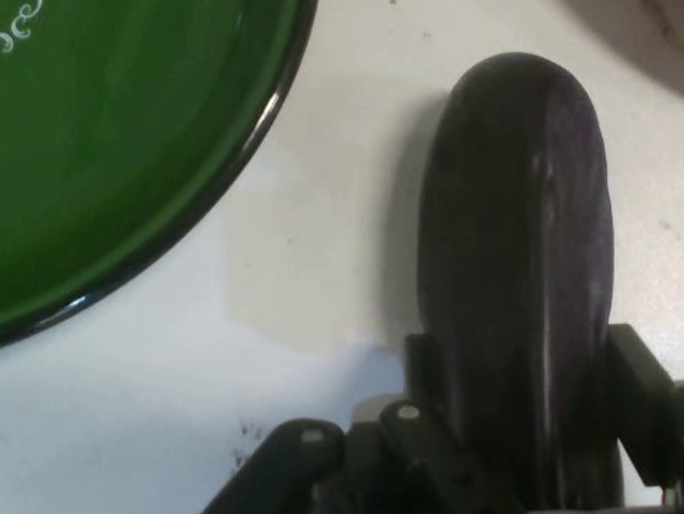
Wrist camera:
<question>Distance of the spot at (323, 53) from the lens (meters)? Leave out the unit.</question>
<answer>0.236</answer>
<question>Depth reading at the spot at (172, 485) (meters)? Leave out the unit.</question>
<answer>0.220</answer>
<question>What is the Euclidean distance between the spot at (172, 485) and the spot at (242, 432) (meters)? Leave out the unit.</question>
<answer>0.022</answer>
